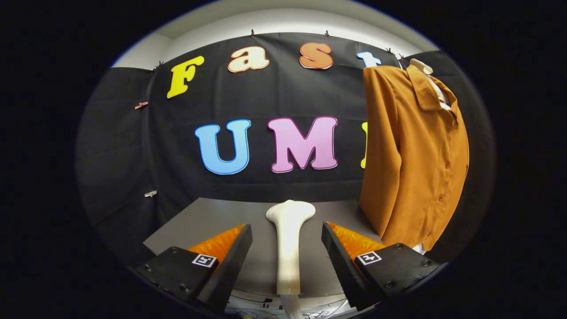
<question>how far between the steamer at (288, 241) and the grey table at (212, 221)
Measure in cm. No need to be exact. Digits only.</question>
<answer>24</answer>
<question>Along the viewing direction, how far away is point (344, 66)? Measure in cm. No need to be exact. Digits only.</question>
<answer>62</answer>
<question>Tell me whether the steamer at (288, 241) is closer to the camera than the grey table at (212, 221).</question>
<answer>Yes.</answer>
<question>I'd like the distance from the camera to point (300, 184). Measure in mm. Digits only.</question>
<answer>805</answer>
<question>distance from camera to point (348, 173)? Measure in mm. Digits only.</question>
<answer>796</answer>
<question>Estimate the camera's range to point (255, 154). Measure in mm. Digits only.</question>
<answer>753</answer>
